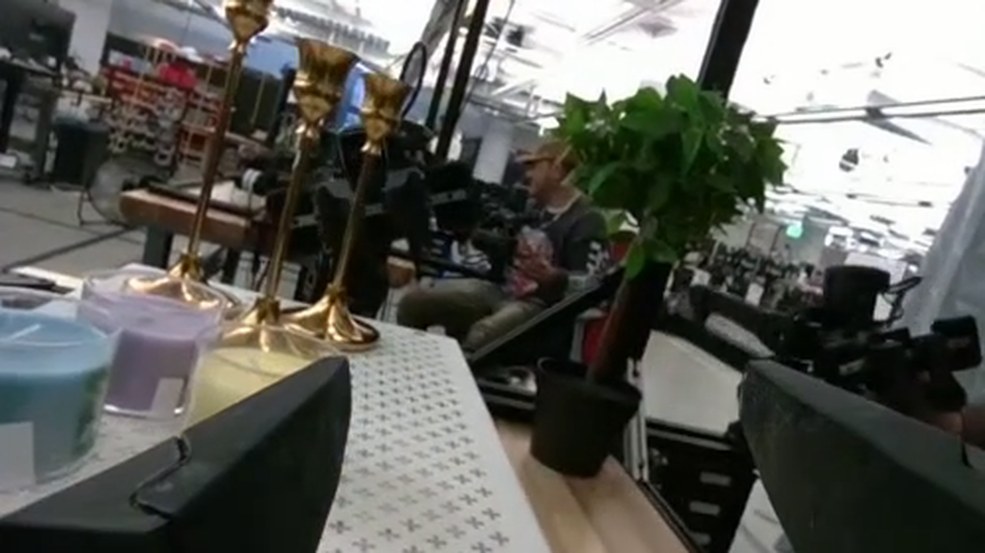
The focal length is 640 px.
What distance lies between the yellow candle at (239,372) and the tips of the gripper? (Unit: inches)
8.4

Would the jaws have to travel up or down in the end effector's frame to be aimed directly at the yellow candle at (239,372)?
down

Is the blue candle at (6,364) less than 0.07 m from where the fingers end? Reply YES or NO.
NO

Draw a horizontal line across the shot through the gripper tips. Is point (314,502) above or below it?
below

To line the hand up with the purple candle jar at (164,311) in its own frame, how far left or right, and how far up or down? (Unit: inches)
left: 5.3, then down: 1.3

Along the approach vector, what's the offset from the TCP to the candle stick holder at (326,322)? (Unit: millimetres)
251

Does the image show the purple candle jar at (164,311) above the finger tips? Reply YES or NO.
YES

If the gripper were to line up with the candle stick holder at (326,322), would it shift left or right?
left

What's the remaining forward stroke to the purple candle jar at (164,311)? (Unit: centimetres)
12.3

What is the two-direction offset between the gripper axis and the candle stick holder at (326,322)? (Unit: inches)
left: 4.4, then down: 3.6

